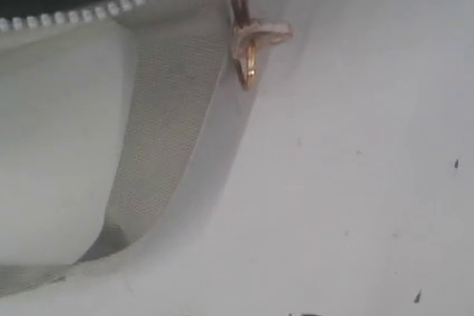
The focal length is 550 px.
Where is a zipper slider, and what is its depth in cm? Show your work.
Location: (253, 33)
Edge pixels: (231, 37), (291, 28)
Span in the image = √((291 − 231)² + (37 − 28)²) = 61 px
Real span ≈ 2.6 cm
Depth = focal length × real span ÷ span in the image = 550 × 2.6 ÷ 61 = 23.4 cm
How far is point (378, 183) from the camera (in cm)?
23.4
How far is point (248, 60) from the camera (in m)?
0.227
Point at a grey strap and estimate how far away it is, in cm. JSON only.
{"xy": [181, 30], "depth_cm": 22.5}
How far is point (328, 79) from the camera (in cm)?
23.1
